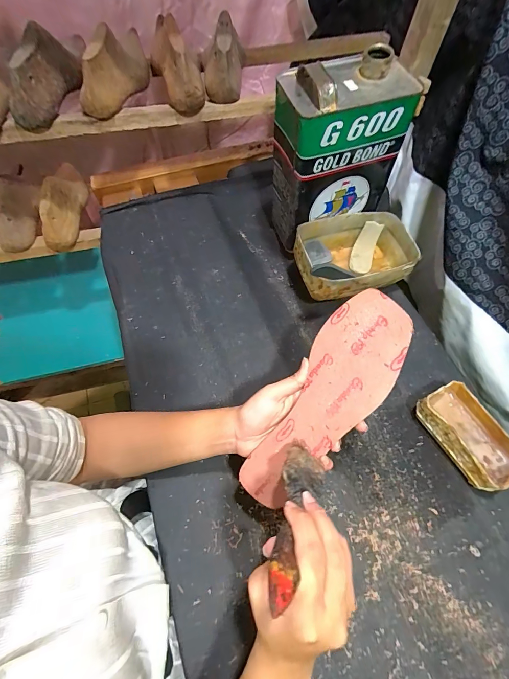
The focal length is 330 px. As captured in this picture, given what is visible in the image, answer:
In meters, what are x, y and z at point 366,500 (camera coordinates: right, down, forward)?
(0.142, 0.205, 0.415)

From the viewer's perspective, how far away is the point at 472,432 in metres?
0.43

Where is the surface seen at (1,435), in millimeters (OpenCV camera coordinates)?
(-209, 79, 270)

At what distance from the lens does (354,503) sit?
0.40 metres

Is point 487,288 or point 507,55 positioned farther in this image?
point 487,288

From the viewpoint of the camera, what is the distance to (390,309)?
0.33m

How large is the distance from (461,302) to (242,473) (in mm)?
527

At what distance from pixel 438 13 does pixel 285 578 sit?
0.77m

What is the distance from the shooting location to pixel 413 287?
82.5 cm

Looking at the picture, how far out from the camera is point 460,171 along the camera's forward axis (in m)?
0.55

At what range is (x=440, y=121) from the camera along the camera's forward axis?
0.60 meters

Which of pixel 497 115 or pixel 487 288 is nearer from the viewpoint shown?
pixel 497 115

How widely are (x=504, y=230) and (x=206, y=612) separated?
68.6 cm

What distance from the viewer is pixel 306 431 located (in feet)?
1.09

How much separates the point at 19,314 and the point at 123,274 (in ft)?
1.45

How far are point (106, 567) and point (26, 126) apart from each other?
0.55 meters

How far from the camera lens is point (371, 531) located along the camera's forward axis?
394mm

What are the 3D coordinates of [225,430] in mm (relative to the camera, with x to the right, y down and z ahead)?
(-31, 98, 350)

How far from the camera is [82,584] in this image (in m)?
0.22

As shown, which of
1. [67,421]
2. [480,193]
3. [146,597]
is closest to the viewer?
[146,597]

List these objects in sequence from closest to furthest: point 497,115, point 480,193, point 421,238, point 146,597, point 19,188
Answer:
point 146,597
point 497,115
point 480,193
point 19,188
point 421,238

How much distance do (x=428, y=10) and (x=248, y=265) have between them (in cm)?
48.2
